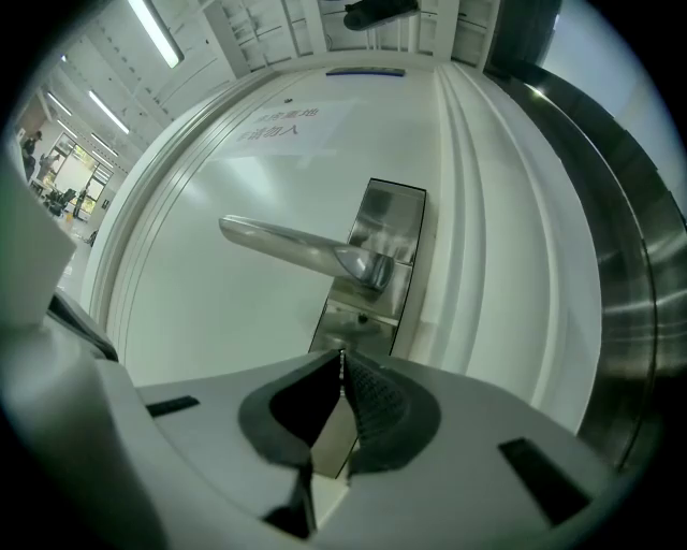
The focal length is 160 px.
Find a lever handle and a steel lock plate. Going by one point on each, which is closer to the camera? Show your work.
Lever handle: pixel (295, 245), depth ≈ 9.9 cm
Steel lock plate: pixel (381, 247), depth ≈ 15.0 cm
Depths: 9.9 < 15.0
Closer: lever handle
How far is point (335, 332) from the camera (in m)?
0.132
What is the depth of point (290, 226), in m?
0.181
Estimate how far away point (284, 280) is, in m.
0.163
